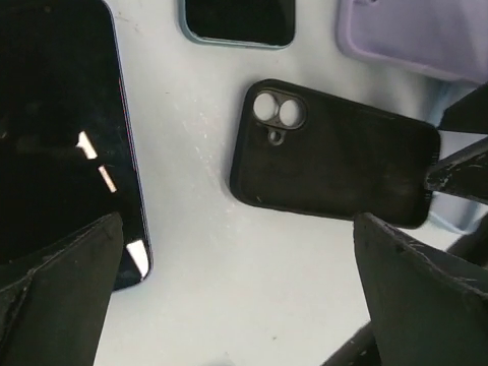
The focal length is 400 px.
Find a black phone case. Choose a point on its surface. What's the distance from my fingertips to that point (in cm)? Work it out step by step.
Where the fingertips would meet: pixel (235, 217), depth ≈ 14.9 cm
Black phone case: pixel (355, 159), depth ≈ 26.8 cm
Ahead = object depth − fingertip depth = 26.8 − 14.9 = 11.9 cm
Right of the fingertips ≈ 8.0 cm
Down from the fingertips ≈ -2.5 cm
Distance = √(ahead² + right² + down²) = √(11.9² + 8.0² + (-2.5)²) = 14.6 cm
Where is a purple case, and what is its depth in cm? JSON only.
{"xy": [412, 14], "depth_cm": 27.9}
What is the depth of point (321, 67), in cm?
25.8
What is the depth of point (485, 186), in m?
0.22
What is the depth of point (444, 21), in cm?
29.0
